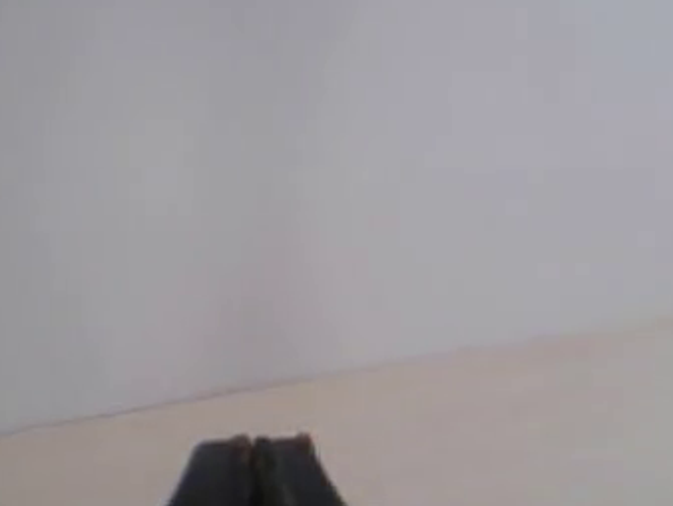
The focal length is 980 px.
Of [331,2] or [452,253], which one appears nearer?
[331,2]

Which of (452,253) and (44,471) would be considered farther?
(452,253)

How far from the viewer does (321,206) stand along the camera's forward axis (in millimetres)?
727

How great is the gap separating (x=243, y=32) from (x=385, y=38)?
10.8 centimetres

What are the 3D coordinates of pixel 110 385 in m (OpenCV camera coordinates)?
(-0.165, 0.097, 0.705)

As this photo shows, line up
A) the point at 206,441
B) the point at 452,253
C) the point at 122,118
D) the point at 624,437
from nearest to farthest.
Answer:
the point at 122,118
the point at 206,441
the point at 624,437
the point at 452,253

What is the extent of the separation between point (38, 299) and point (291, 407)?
214 mm

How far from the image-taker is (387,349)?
0.823 metres

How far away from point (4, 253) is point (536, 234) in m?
0.441

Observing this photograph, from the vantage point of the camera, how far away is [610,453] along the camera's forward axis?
0.724 metres

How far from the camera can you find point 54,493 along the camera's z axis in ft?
2.033

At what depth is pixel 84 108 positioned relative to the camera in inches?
23.87

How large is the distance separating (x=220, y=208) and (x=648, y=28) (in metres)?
0.370

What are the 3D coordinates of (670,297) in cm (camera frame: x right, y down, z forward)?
(31.0, 4.2, 96.1)

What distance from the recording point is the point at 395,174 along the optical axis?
74.6 centimetres

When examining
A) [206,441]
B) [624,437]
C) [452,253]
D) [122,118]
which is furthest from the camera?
[452,253]

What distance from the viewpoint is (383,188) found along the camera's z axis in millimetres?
746

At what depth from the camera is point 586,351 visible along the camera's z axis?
2.911 feet

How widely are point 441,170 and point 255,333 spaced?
0.190 metres

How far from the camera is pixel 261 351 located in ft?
2.492

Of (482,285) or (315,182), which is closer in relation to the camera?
(315,182)

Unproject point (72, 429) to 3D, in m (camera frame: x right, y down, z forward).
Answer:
(-0.191, 0.128, 0.695)

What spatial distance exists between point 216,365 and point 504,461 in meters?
0.221
